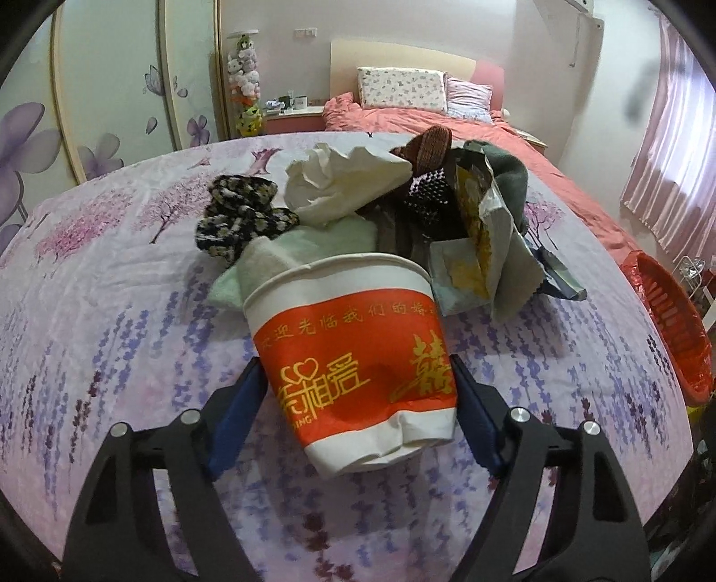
Query: Tell me the distance from the viewpoint to the surface at column 330, row 396. Report lengths in cm. No need to be exact. Return JSON.
Result: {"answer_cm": 9}
Query: In the actual world, the surface at column 496, row 81 is how far from the surface at column 171, row 403? Report lengths in cm. No need to be exact. Return JSON.
Result: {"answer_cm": 268}
Query: Which object has the greater depth, the surface at column 465, row 155 or the surface at column 171, row 403? Return JSON.
Result: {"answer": "surface at column 465, row 155"}
Query: how far past the surface at column 529, row 420 is the surface at column 421, row 255, depth-wise
Report lengths in cm. No need to be exact. Return JSON.
Result: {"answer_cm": 12}
Query: Checking: how far is the surface at column 529, row 420 from the surface at column 465, row 155? Report lengths in cm. No need to be exact. Return JSON.
Result: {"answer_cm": 16}
